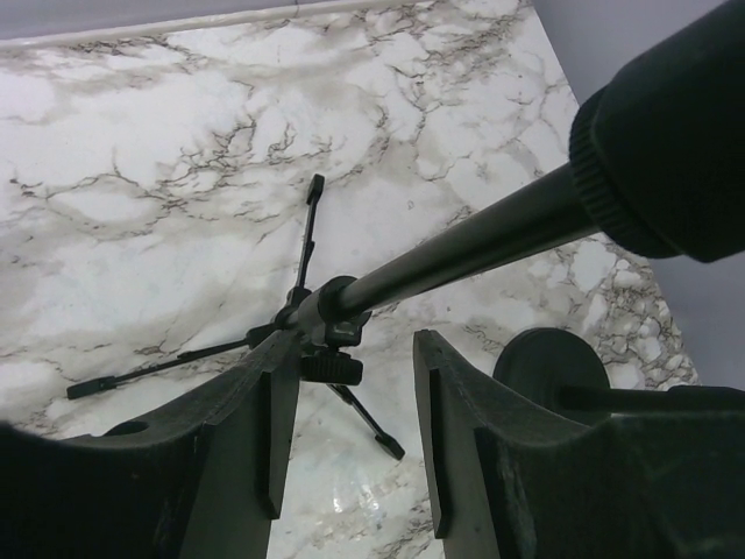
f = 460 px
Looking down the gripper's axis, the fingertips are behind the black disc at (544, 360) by 10.0cm.
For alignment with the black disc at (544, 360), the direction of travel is right.
